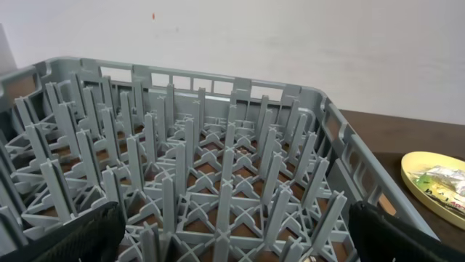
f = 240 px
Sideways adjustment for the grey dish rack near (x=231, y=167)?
Left: 0.3 cm
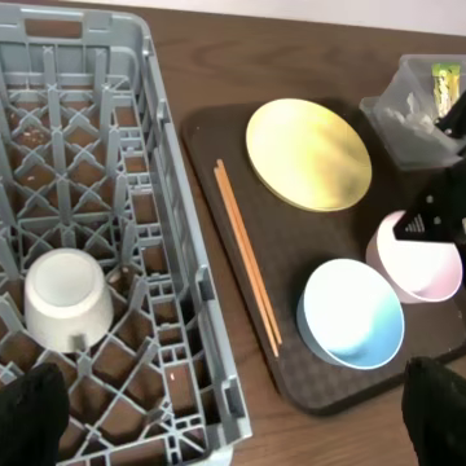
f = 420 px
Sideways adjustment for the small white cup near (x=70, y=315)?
Left: 11.6 cm
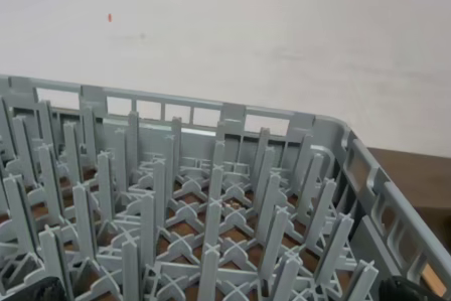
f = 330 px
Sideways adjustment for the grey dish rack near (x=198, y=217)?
Left: 2.4 cm
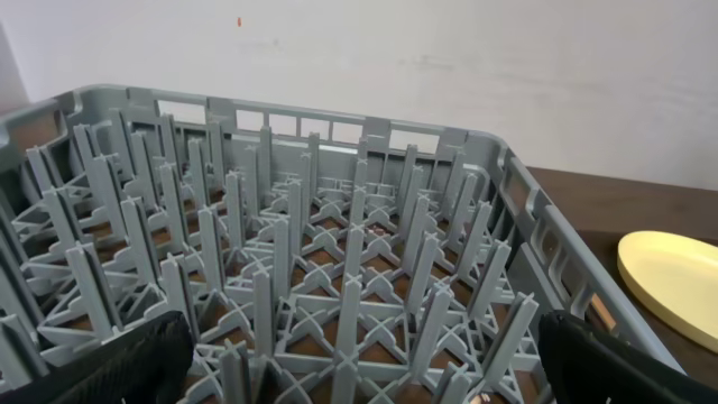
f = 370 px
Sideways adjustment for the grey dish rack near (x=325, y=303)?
Left: 2.9 cm
